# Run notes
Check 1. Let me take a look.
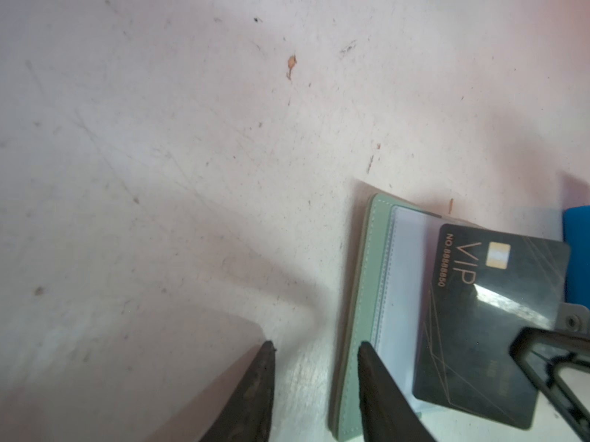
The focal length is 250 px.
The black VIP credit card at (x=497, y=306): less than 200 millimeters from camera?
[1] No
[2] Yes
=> 2
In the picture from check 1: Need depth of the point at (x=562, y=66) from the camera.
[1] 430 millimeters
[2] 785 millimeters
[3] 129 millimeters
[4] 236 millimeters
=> 4
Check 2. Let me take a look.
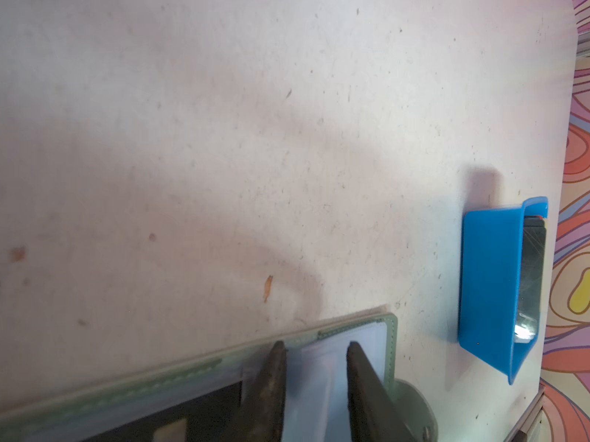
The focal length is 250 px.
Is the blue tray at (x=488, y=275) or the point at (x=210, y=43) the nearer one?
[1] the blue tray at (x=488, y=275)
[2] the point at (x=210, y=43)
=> 2
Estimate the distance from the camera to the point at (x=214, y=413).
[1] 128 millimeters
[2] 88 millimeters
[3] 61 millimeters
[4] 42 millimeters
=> 2
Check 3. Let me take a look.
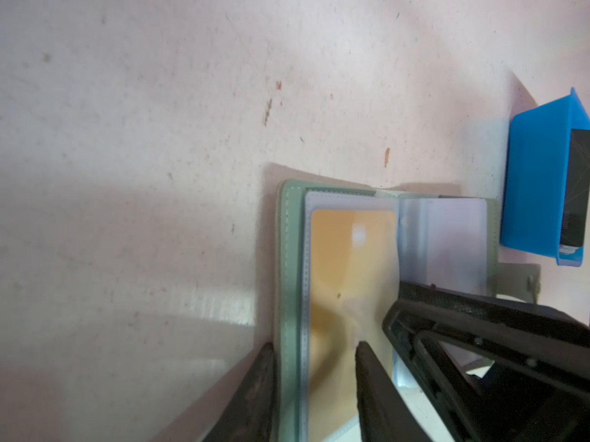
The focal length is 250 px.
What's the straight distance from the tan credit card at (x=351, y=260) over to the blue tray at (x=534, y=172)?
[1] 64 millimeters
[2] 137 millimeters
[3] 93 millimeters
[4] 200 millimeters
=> 4
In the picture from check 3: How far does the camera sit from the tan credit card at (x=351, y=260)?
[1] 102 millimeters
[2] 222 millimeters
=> 1
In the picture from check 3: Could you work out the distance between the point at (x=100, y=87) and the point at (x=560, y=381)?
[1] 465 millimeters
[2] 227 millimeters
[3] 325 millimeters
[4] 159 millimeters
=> 4
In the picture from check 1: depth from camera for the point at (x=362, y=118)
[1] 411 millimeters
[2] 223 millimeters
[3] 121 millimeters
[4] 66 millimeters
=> 3
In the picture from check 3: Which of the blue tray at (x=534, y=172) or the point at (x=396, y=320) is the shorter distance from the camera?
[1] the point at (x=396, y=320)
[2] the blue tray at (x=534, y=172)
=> 1
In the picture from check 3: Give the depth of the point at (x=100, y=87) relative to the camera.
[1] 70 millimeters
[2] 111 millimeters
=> 1
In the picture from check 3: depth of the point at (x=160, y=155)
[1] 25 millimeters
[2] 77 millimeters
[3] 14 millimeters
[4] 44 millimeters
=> 2
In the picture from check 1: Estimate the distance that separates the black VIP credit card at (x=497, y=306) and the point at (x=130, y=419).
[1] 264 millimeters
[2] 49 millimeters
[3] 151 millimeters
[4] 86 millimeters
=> 3
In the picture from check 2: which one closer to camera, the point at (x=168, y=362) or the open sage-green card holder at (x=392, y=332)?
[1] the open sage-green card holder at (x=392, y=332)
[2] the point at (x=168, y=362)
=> 2
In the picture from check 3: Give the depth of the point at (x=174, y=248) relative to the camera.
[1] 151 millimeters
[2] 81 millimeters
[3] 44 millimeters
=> 2
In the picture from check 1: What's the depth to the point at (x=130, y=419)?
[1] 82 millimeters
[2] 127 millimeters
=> 1
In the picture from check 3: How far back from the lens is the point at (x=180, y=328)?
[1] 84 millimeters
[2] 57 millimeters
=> 1
